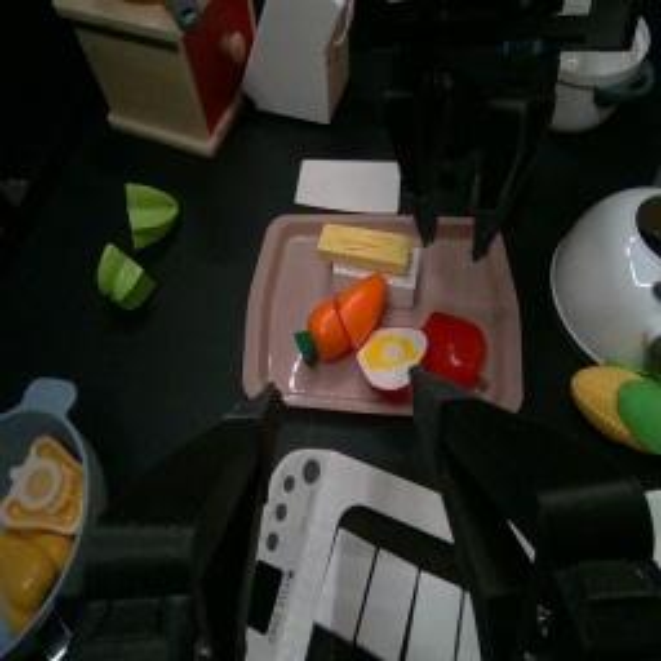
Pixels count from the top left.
- Does this frame include the white card?
= Yes.
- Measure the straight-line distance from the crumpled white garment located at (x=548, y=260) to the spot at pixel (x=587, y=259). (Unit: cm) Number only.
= Not visible.
- So how far away from us is the toy carrot in this picture in cm? Number only.
= 34.2
